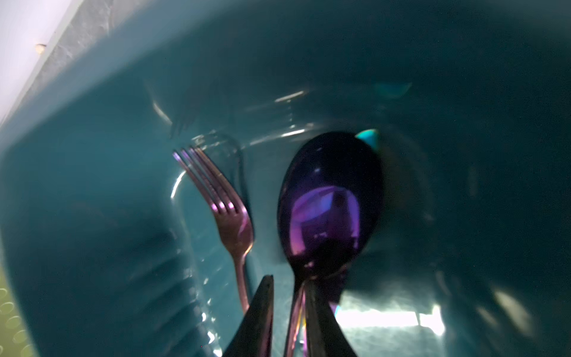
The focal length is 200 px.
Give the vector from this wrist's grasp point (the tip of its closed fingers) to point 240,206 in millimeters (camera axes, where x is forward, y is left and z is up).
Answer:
(10, 24, 34)

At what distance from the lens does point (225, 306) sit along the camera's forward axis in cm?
12.5

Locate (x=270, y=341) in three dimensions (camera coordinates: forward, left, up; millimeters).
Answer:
(85, 8, -68)

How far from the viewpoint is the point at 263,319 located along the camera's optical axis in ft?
0.217

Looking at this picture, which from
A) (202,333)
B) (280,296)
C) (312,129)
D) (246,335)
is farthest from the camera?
(202,333)

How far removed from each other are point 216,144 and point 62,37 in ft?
0.533

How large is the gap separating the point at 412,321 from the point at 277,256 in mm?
65

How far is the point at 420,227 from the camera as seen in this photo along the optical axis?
7.9 centimetres

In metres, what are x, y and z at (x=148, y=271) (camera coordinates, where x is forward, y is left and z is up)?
(0.110, 0.077, -0.051)

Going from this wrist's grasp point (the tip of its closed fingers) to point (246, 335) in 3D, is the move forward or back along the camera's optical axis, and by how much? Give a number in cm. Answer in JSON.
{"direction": "back", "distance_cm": 3.4}

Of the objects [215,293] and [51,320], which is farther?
[215,293]

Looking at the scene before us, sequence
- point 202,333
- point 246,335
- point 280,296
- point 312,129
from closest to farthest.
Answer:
1. point 246,335
2. point 312,129
3. point 280,296
4. point 202,333

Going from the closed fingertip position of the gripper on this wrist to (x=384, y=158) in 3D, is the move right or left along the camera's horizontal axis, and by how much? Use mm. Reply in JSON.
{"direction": "right", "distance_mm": 39}

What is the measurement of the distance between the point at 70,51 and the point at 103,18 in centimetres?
4.8

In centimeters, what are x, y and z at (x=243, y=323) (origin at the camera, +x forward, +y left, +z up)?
(6.5, 1.5, -4.6)

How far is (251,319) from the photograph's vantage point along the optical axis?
6.6cm

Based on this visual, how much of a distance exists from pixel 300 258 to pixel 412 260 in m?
0.046

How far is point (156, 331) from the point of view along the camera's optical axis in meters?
0.111

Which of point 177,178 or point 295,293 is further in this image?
point 177,178

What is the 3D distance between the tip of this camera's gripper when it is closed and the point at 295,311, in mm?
10

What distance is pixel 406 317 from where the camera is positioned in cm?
8.7

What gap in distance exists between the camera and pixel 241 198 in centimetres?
10.5

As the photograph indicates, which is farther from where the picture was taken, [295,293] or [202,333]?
[202,333]

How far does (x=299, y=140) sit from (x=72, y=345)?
125 millimetres

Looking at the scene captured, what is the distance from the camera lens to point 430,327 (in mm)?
85

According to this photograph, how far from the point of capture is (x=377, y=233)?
85 millimetres

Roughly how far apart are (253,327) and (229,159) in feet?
0.221
